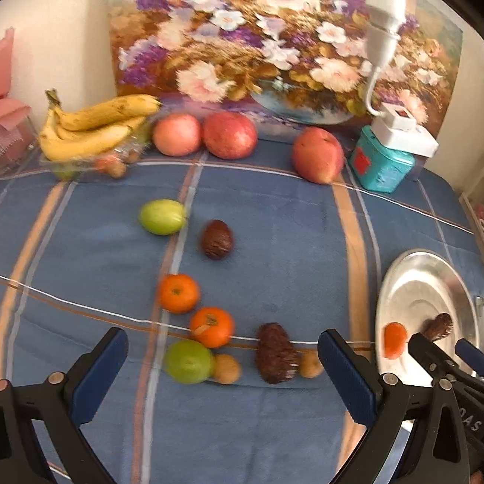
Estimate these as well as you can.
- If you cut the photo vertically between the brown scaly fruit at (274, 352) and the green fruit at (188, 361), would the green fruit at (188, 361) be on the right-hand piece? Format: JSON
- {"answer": "no"}
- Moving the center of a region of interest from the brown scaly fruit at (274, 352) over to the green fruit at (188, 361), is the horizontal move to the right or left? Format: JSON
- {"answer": "left"}
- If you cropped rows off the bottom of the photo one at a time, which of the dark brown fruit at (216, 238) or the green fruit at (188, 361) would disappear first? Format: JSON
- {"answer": "the green fruit"}
